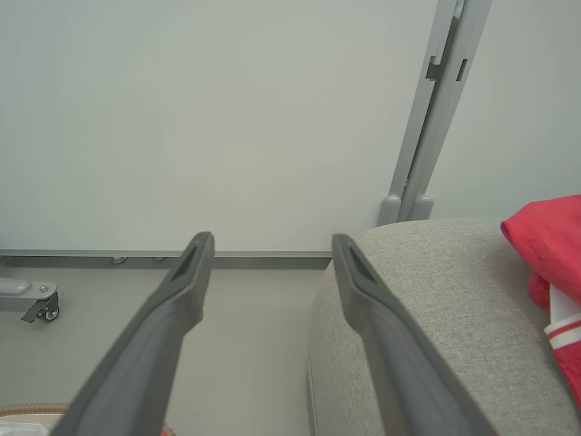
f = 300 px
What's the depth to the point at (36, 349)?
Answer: Roughly 53.8 cm from the viewpoint.
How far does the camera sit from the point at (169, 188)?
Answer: 59.5 cm, roughly.
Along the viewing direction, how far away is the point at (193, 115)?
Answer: 51.8 cm.
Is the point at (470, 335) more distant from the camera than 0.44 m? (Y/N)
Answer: N.
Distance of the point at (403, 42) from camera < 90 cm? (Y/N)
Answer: Y.
